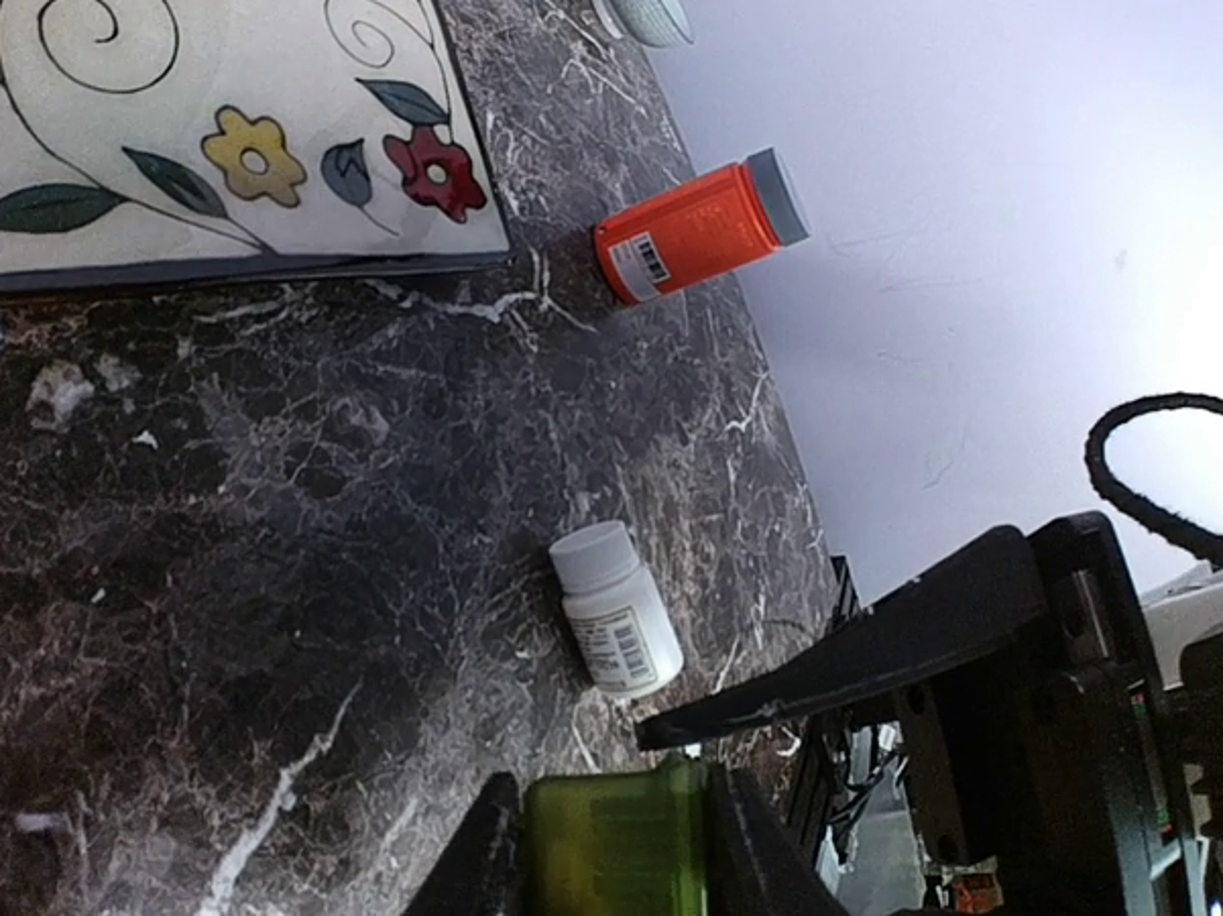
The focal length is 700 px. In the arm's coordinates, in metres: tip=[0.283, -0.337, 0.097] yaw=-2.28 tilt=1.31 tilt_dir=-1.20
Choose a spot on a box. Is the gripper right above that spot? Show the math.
Box: at (615, 845)
Where the gripper would land: (622, 800)
Gap right in the picture ~ -0.012 m
Gap up in the picture ~ -0.008 m
Picture right, in the arm's axes = (cos(yaw), sin(yaw)) = (cos(-2.28), sin(-2.28)) = (-0.651, -0.759)
Picture up, in the arm's axes = (-sin(yaw), cos(yaw)) = (0.759, -0.651)
Move = gap right * picture right + gap up * picture up = -0.012 * (-0.651, -0.759) + (-0.008) * (0.759, -0.651) = (0.002, 0.014) m
Goal = tip + move = (0.283, -0.337) + (0.002, 0.014) = (0.285, -0.323) m
Distance to move = sqrt(0.002**2 + 0.014**2) = 0.014 m
Lined up (within 0.02 m)? 0.014 < 0.02, so yes
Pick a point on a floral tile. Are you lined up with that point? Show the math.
Floral tile: at (198, 104)
Where the gripper would land: (622, 800)
Gap right in the picture ~ -0.085 m
Gap up in the picture ~ 0.143 m
Picture right, in the arm's axes = (cos(yaw), sin(yaw)) = (cos(-2.28), sin(-2.28)) = (-0.651, -0.759)
Picture up, in the arm's axes = (-sin(yaw), cos(yaw)) = (0.759, -0.651)
Move = gap right * picture right + gap up * picture up = -0.085 * (-0.651, -0.759) + 0.143 * (0.759, -0.651) = (0.164, -0.029) m
Goal = tip + move = (0.283, -0.337) + (0.164, -0.029) = (0.447, -0.366) m
Distance to move = sqrt(0.164**2 + (-0.029)**2) = 0.167 m
Lined up (within 0.02 m)? 0.167 >= 0.02, so no
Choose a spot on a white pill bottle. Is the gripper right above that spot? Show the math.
White pill bottle: at (619, 607)
Where the gripper would land: (622, 800)
Gap right in the picture ~ 0.101 m
Gap up in the picture ~ 0.072 m
Picture right, in the arm's axes = (cos(yaw), sin(yaw)) = (cos(-2.28), sin(-2.28)) = (-0.651, -0.759)
Picture up, in the arm's axes = (-sin(yaw), cos(yaw)) = (0.759, -0.651)
Move = gap right * picture right + gap up * picture up = 0.101 * (-0.651, -0.759) + 0.072 * (0.759, -0.651) = (-0.011, -0.124) m
Goal = tip + move = (0.283, -0.337) + (-0.011, -0.124) = (0.272, -0.461) m
Distance to move = sqrt((-0.011)**2 + (-0.124)**2) = 0.124 m
Lined up (within 0.02 m)? 0.124 >= 0.02, so no
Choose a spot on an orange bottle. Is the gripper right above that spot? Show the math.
Orange bottle: at (694, 229)
Where the gripper would land: (622, 800)
Gap right in the picture ~ 0.123 m
Gap up in the picture ~ 0.267 m
Picture right, in the arm's axes = (cos(yaw), sin(yaw)) = (cos(-2.28), sin(-2.28)) = (-0.651, -0.759)
Picture up, in the arm's axes = (-sin(yaw), cos(yaw)) = (0.759, -0.651)
Move = gap right * picture right + gap up * picture up = 0.123 * (-0.651, -0.759) + 0.267 * (0.759, -0.651) = (0.123, -0.267) m
Goal = tip + move = (0.283, -0.337) + (0.123, -0.267) = (0.406, -0.604) m
Distance to move = sqrt(0.123**2 + (-0.267)**2) = 0.294 m
Lined up (within 0.02 m)? 0.294 >= 0.02, so no
